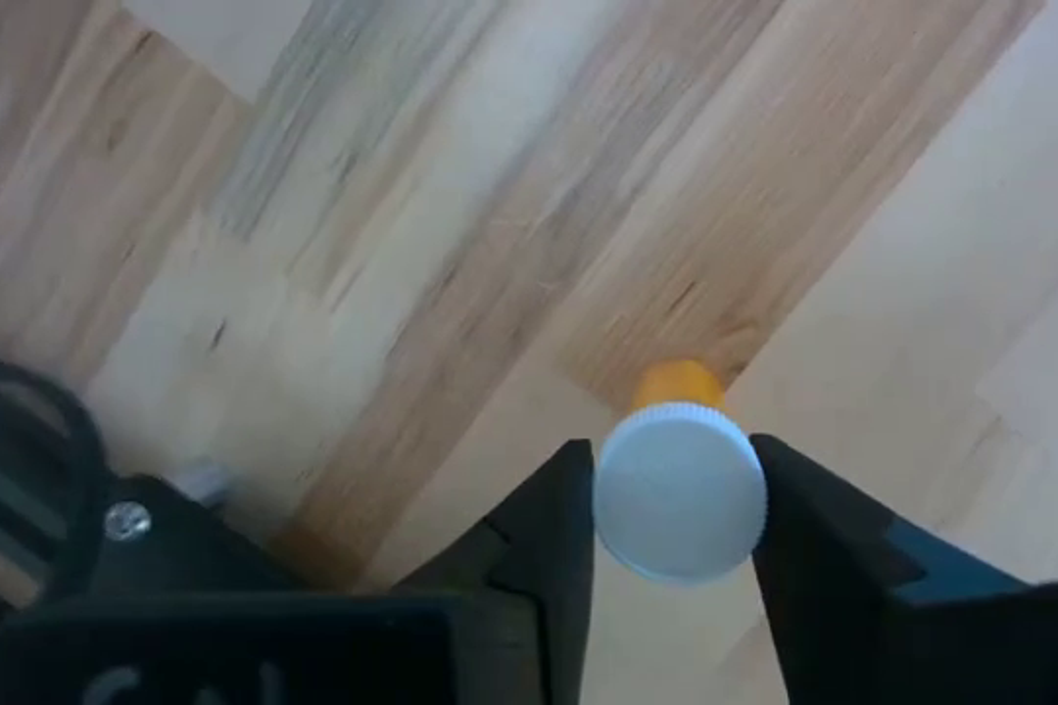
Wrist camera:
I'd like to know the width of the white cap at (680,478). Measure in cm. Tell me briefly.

2.4 cm, roughly.

